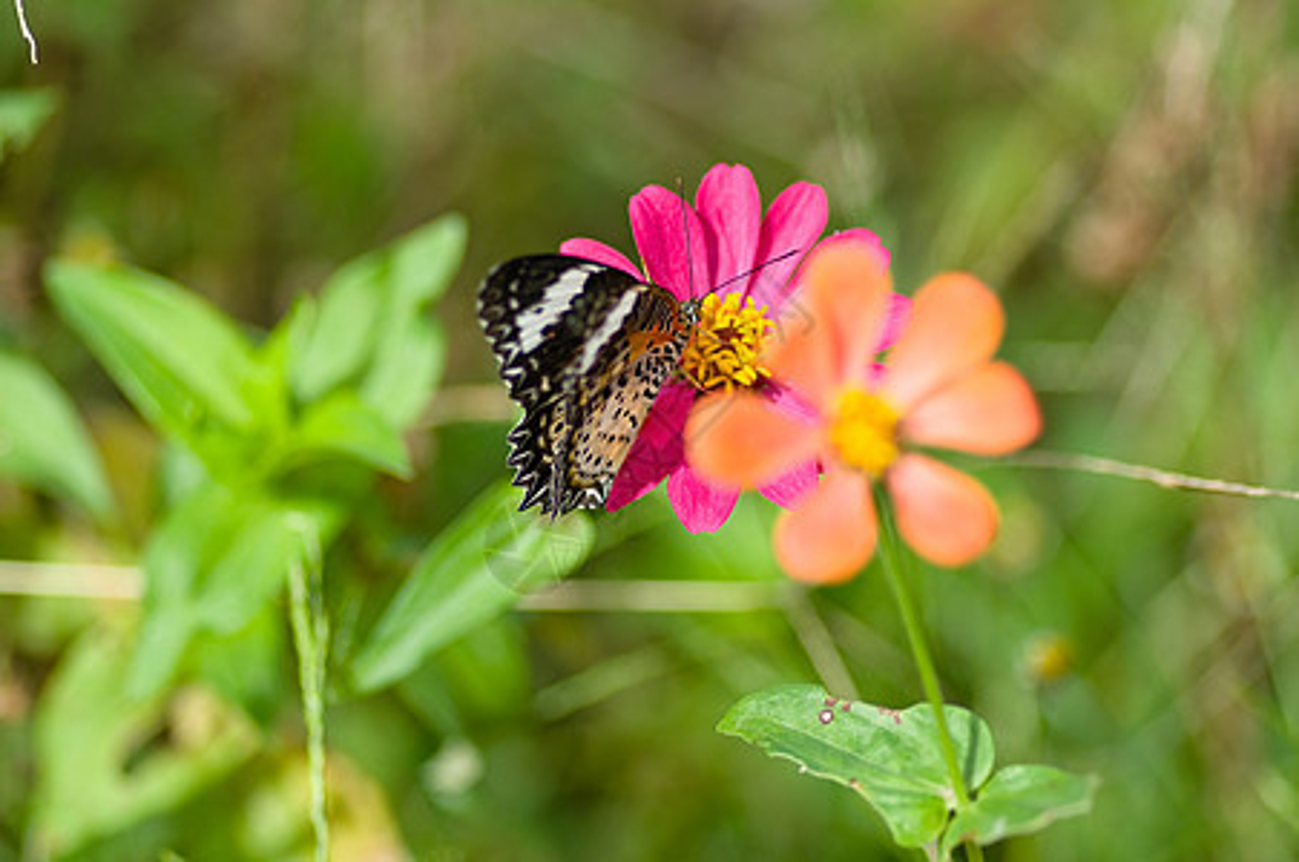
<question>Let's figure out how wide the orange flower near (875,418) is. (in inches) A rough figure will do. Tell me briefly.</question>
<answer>roughly 2 in</answer>
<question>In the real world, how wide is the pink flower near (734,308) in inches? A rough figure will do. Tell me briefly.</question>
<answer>Something like 2 in.</answer>
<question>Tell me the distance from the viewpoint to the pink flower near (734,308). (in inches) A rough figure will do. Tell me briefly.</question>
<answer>About 13 in.</answer>
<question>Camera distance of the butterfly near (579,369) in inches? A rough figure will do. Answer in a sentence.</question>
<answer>Its depth is about 12 in.</answer>
